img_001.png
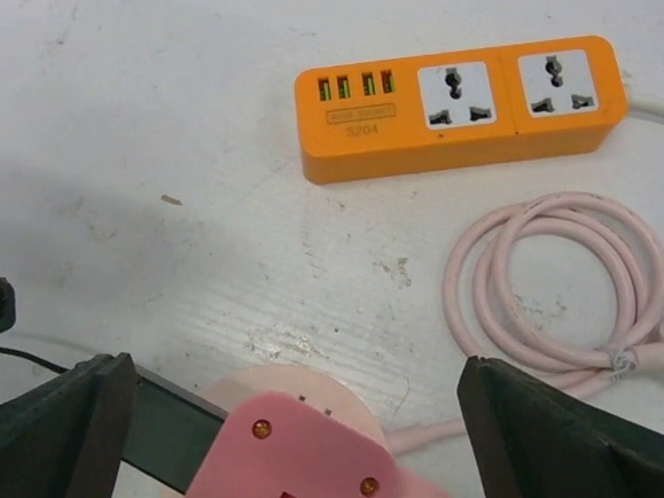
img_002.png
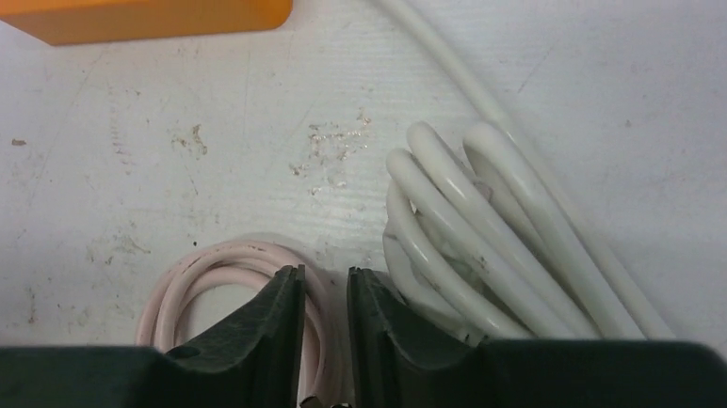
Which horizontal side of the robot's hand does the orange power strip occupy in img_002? left
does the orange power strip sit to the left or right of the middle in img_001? right
